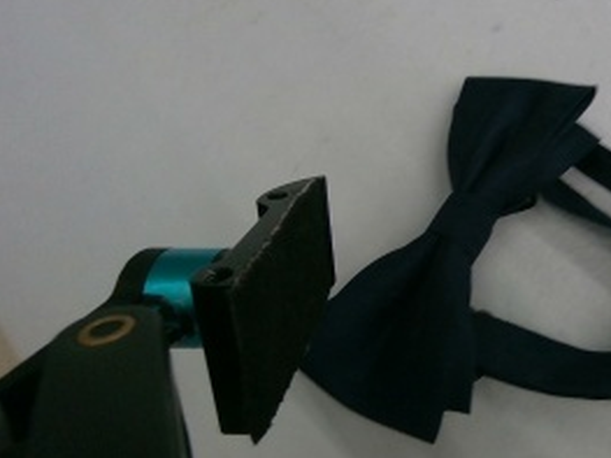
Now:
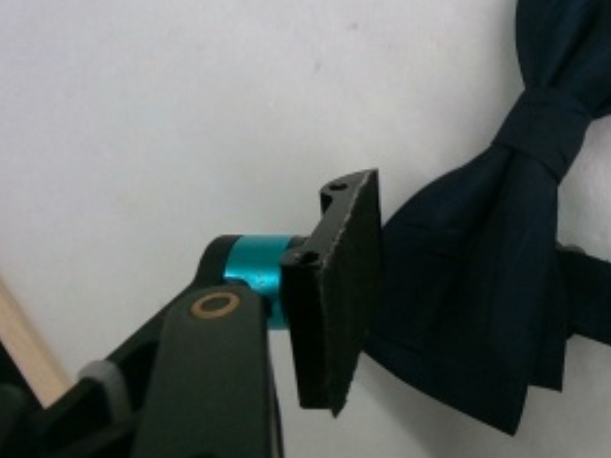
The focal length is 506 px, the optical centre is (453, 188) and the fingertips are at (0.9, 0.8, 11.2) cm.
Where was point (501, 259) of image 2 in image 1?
[429, 315]
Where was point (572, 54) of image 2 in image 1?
[486, 170]
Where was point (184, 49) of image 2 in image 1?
[191, 148]
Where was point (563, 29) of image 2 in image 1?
[479, 153]
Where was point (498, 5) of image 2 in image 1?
[435, 132]
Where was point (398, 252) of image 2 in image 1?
[351, 308]
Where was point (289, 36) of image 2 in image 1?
[275, 143]
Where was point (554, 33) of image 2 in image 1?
[473, 155]
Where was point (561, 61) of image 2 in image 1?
[476, 175]
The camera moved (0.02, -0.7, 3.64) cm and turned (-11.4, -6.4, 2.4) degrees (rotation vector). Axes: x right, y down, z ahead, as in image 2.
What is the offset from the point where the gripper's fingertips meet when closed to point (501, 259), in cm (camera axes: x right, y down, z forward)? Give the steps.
Same point in image 1: (429, 315)
Lens distortion: small
With the camera's turn undone = (429, 315) rotated by (11.4, 6.4, -2.4) degrees = (489, 211)
Parallax in y = 211 − 259 = -48 px
Pixels from centre = 211 − 188 = 23 px
Depth = (focal length × move down − pixels from centre × move ahead) ÷ parallax = (506 × (-0.7) − 23 × 3.64) ÷ (-48) = (-354.2 − 83.72) ÷ (-48) = -437.92 ÷ (-48) = 9.1 cm
Right of the camera = (x − centre x) × depth ÷ focal length = (501 − 453) × 9.1 ÷ 506 = 0.9 cm
Down from the camera = (y − centre y) × depth ÷ focal length = (259 − 188) × 9.1 ÷ 506 = 1.3 cm
Offset = (right, down, depth) − fingertips = (0.9, 1.3, 9.1) − (0.9, 0.8, 11.2) = (0.0, 0.5, -2.1) cm
Is that point where the fingertips would close? yes
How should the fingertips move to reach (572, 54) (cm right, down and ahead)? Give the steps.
Same point in image 1: (486, 170)
Lens distortion: small
With the camera's turn undone = (486, 170) rotated by (11.4, 6.4, -2.4) degrees = (542, 63)
Parallax in x = 542 − 572 = -30 px
Pixels from centre = 542 − 453 = 89 px
Depth = (focal length × move right − pixels from centre × move ahead) ÷ parallax = (506 × 0.02 − 89 × 3.64) ÷ (-30) = (10.12 − 323.96) ÷ (-30) = -313.84 ÷ (-30) = 10.5 cm
Right of the camera = (x − centre x) × depth ÷ focal length = (572 − 453) × 10.5 ÷ 506 = 2.5 cm
Down from the camera = (y − centre y) × depth ÷ focal length = (54 − 188) × 10.5 ÷ 506 = -2.8 cm
Offset = (right, down, depth) − fingertips = (2.5, -2.8, 10.5) − (0.9, 0.8, 11.2) = (1.6, -3.6, -0.7) cm
Is that point where the fingertips would close? no
